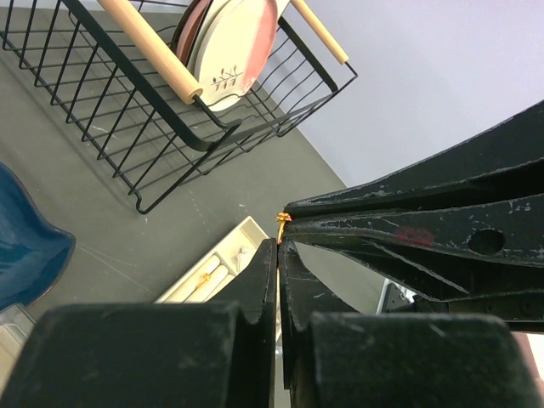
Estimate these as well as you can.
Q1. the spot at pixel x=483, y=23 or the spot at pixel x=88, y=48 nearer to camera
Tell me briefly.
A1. The spot at pixel x=88, y=48 is closest.

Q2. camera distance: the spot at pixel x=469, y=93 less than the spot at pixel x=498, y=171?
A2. no

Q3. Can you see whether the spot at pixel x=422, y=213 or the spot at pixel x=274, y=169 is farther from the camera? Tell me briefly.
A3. Farther: the spot at pixel x=274, y=169

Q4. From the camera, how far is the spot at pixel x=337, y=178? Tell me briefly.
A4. The depth is 0.787 meters.

